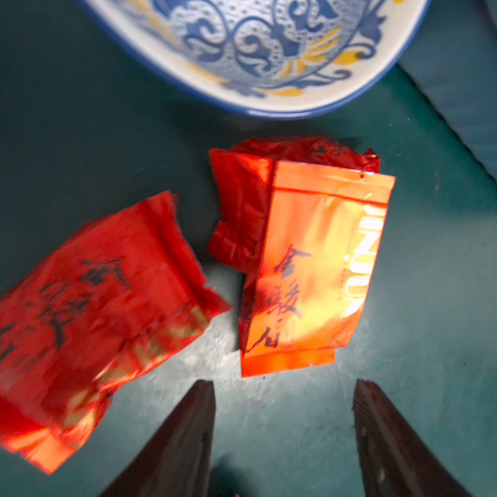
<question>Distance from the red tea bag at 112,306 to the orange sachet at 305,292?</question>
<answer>7.5cm</answer>
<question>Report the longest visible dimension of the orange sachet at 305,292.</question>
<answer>9.4cm</answer>
